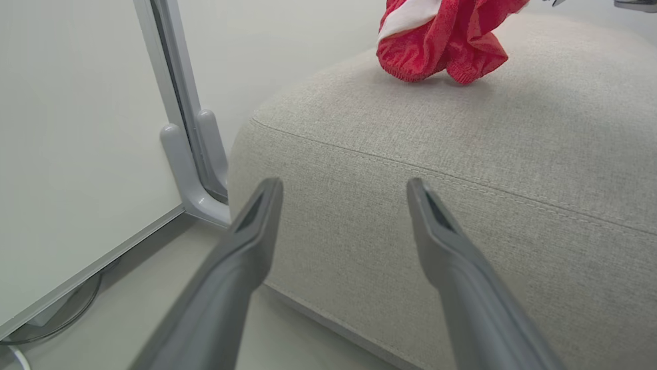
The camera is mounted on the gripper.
* **nearer of the spot at (150, 223) and the spot at (260, 58):** The spot at (150, 223)
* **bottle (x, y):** Not visible
